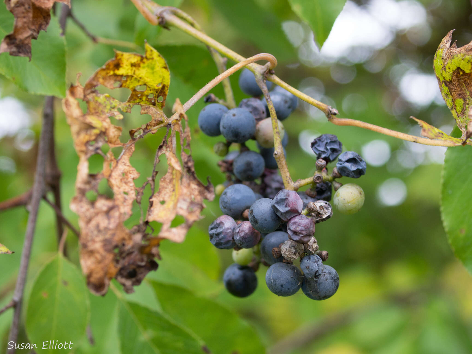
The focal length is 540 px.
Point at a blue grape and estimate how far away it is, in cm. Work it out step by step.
Pixel: (238, 125)
Endpoints: (219, 123), (255, 127)
Size in pixels = sqrt((255 - 219)^2 + (127 - 123)^2) = 36 px
Physical size: about 1.0 cm
Distance = focal length * physical size / size in pixels = 540 * 1.0 / 36 = 15.0 cm
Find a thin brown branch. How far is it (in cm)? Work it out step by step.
Pixel: (276, 136)
Endpoints: (261, 72), (289, 190)
Size in pixels = sqrt((289 - 261)^2 + (190 - 72)^2) = 121 px
Physical size: about 3.1 cm
Distance = focal length * physical size / size in pixels = 540 * 3.1 / 121 = 13.8 cm
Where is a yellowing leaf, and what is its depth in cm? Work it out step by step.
Pixel: (121, 176)
Endpoints: (126, 291), (130, 53)
Size in pixels = sqrt((130 - 126)^2 + (291 - 53)^2) = 238 px
Physical size: about 6.0 cm
Distance = focal length * physical size / size in pixels = 540 * 6.0 / 238 = 13.6 cm
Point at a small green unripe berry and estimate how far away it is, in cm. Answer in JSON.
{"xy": [349, 199], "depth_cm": 13.9}
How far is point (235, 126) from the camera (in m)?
0.151
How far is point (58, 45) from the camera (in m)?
0.167
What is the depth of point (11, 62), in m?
0.162
